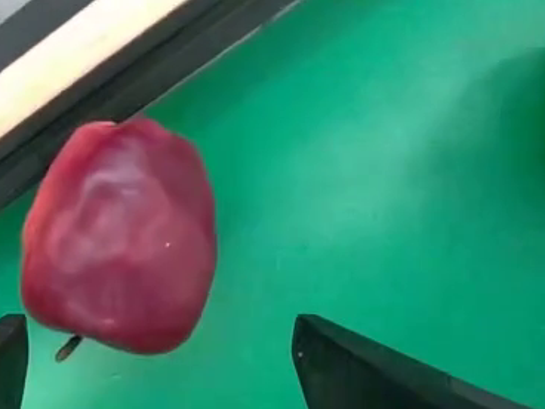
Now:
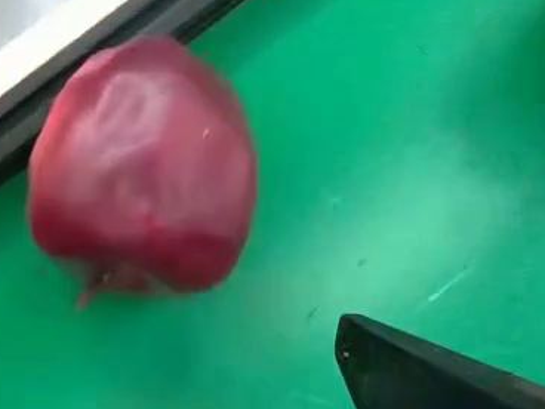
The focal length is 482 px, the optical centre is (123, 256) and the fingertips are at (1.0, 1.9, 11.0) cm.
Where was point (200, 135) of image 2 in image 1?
[162, 246]
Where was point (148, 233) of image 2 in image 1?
[113, 324]
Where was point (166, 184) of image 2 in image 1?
[129, 289]
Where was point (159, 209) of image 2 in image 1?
[121, 309]
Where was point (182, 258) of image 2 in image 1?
[140, 338]
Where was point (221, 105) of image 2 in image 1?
[185, 206]
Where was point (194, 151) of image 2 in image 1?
[156, 260]
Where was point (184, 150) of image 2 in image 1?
[146, 259]
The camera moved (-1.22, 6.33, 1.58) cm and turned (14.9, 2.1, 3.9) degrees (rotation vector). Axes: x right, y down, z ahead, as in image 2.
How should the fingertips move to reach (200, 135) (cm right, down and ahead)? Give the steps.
Same point in image 1: (162, 246)
Lens distortion: small
Corrected for the turn = (162, 246) rotated by (-14.9, -2.1, -3.9) degrees = (149, 371)
Shift in y = 371 − 135 = 236 px
Pixels from centre = 371 − 256 = 115 px
Depth = (focal length × move down − pixels from centre × move ahead) / shift = (482 × 6.33 − 115 × 1.58) / 236 = (3051.06 − 181.7) / 236 = 2869.36 / 236 = 12.2 cm
Right of the camera = (x − centre x) × depth / focal length = (200 − 123) × 12.2 / 482 = 1.9 cm
Down from the camera = (y − centre y) × depth / focal length = (135 − 256) × 12.2 / 482 = -3.1 cm
Offset = (right, down, depth) − fingertips = (1.9, -3.1, 12.2) − (1.0, 1.9, 11.0) = (0.9, -5.0, 1.2) cm
Between the fingers? no
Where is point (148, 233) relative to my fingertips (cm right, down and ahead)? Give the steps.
Same point in image 1: (113, 324)
Lens distortion: small
Corrected for the turn = (113, 324) rotated by (-14.9, -2.1, -3.9) degrees = (103, 461)
Shift in y = 461 − 233 = 228 px
Pixels from centre = 461 − 256 = 205 px
Depth = (focal length × move down − pixels from centre × move ahead) / shift = (482 × 6.33 − 205 × 1.58) / 228 = (3051.06 − 323.9) / 228 = 2727.16 / 228 = 12.0 cm
Right of the camera = (x − centre x) × depth / focal length = (148 − 123) × 12.0 / 482 = 0.6 cm
Down from the camera = (y − centre y) × depth / focal length = (233 − 256) × 12.0 / 482 = -0.6 cm
Offset = (right, down, depth) − fingertips = (0.6, -0.6, 12.0) − (1.0, 1.9, 11.0) = (-0.4, -2.5, 1.0) cm
Between the fingers? no
